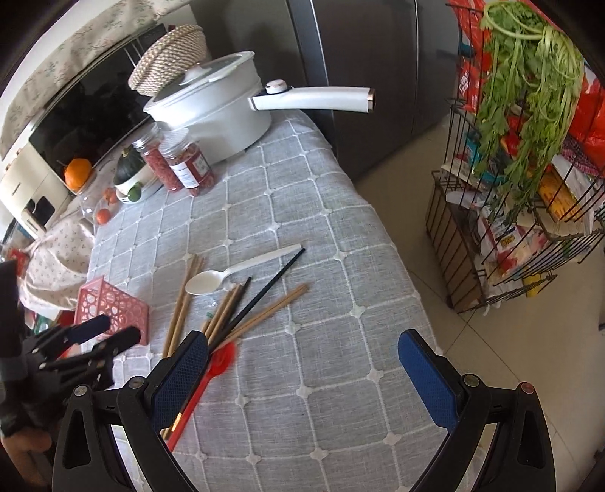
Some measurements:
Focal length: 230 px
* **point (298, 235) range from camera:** 298 millimeters.
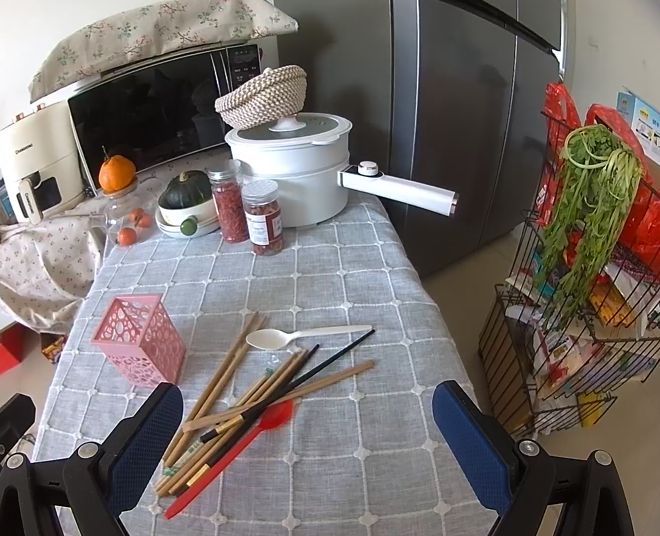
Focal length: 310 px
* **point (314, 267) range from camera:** 491 millimeters.
